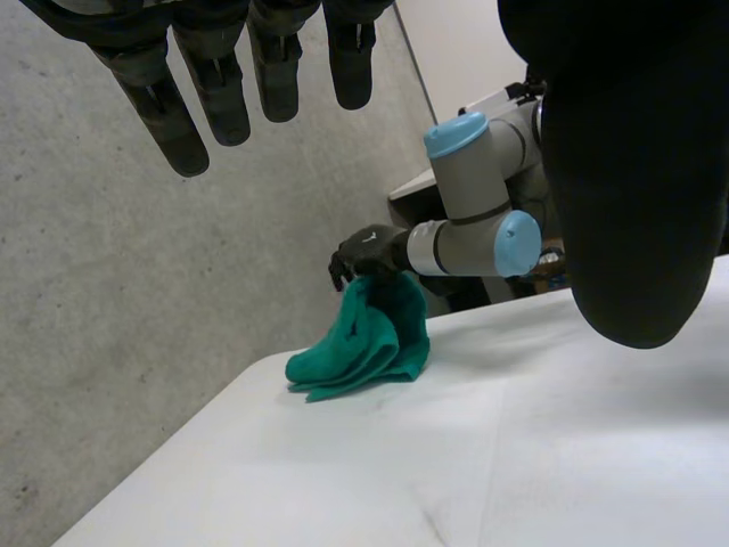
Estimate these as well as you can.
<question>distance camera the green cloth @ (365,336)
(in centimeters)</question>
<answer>58.3 cm</answer>
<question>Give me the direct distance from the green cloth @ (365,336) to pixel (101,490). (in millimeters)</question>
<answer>426 mm</answer>
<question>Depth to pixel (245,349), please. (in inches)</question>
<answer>35.9 in</answer>
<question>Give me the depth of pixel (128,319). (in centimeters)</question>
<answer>70.9 cm</answer>
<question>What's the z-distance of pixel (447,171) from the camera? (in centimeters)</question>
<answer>45.6 cm</answer>
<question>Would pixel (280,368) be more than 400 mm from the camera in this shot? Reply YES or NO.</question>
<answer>YES</answer>
